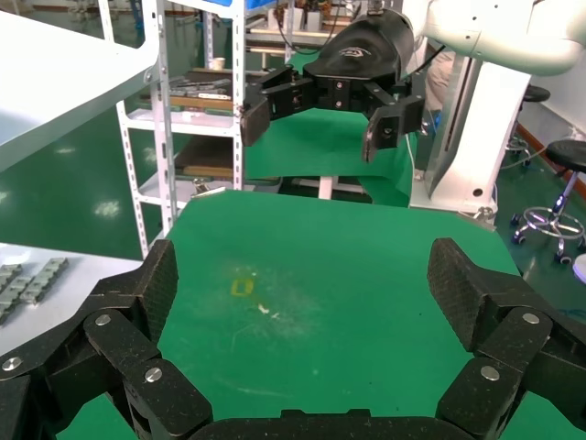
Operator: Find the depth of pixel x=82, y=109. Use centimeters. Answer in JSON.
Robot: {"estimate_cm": 40.2}
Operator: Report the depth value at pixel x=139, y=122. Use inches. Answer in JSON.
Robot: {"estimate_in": 55.3}
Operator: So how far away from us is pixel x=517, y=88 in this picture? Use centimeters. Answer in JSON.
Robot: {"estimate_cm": 164.7}
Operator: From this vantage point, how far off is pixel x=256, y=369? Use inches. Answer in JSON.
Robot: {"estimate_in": 18.1}
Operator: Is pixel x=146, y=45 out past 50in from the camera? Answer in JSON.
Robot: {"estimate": false}
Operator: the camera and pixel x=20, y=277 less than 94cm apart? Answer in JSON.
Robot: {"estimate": true}
